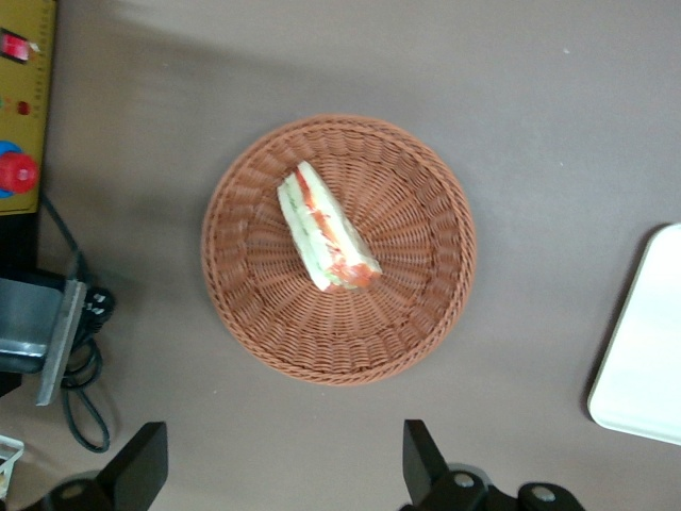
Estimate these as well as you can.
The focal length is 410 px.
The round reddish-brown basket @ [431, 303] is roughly 29.4 centimetres across.
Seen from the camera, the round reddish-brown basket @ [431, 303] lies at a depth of 47.5 centimetres.
